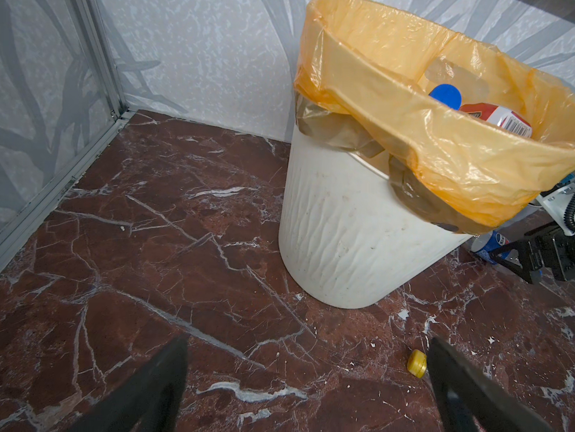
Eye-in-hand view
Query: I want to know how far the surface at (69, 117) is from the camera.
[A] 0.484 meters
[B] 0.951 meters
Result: [A]
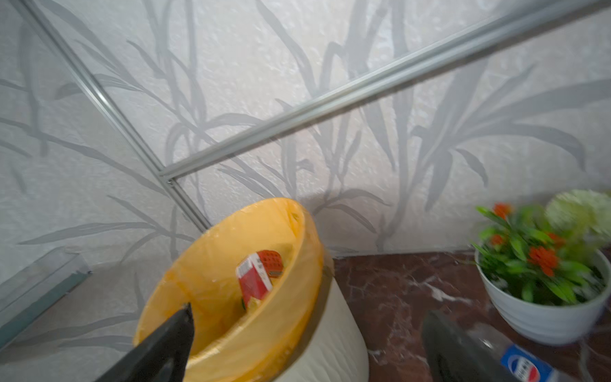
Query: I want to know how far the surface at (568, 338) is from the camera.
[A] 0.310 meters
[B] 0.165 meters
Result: [A]
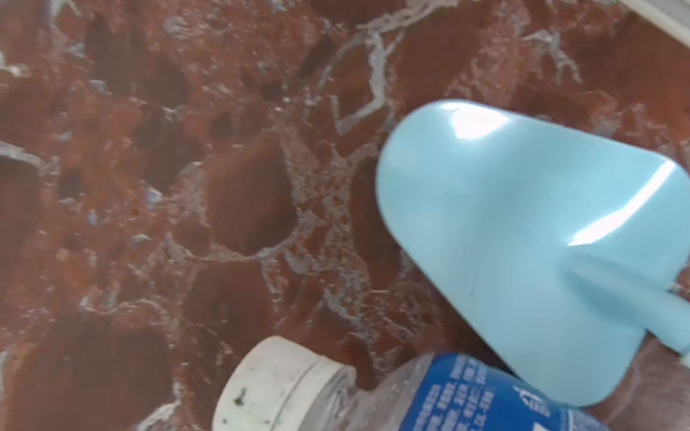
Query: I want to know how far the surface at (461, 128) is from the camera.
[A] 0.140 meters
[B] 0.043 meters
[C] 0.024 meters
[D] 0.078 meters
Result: [A]
